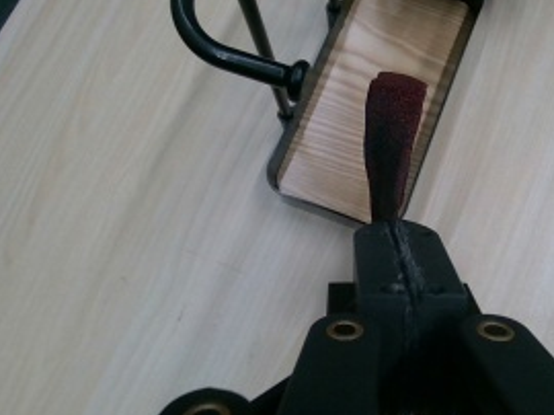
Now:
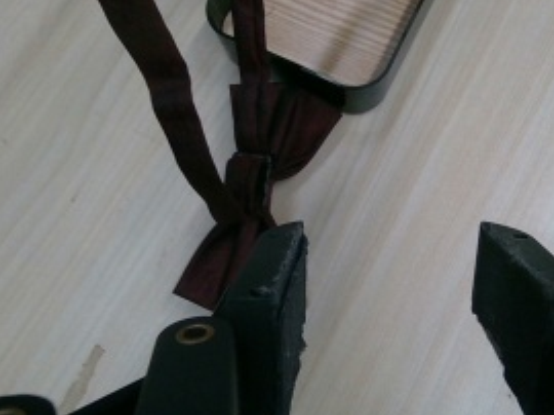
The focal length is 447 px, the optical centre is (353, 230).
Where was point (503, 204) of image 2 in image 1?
[501, 295]
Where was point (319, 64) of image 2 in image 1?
[351, 201]
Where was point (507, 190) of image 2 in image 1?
[502, 283]
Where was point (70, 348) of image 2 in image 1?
out of view
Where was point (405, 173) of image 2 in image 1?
hidden
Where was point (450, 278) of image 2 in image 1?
hidden
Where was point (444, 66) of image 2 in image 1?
[445, 190]
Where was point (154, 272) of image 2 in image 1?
[246, 369]
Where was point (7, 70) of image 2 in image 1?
[118, 223]
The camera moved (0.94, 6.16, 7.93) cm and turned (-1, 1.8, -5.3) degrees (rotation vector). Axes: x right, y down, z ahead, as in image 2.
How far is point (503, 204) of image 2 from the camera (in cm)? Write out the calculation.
Same point in image 1: (501, 295)
Lens distortion: small
Corrected for the turn = (501, 295) rotated by (1, -1.8, 5.3) degrees = (479, 299)
Disparity in y = 299 - 204 = 95 px
Pixels from centre = 299 - 230 = 69 px
Depth = (focal length * move down - pixels from centre * move ahead) / disparity = (447 * 6.16 - 69 * 7.93) / 95 = (2753.52 - 547.17) / 95 = 2206.35 / 95 = 23.2 cm
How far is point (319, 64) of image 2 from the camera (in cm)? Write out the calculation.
Same point in image 1: (351, 201)
Lens distortion: small
Corrected for the turn = (351, 201) rotated by (1, -1.8, 5.3) degrees = (340, 192)
Disparity in y = 192 - 64 = 128 px
Pixels from centre = 192 - 230 = -38 px
Depth = (focal length * move down - pixels from centre * move ahead) / disparity = (447 * 6.16 - (-38) * 7.93) / 128 = (2753.52 - (-301.34)) / 128 = 3054.86 / 128 = 23.9 cm
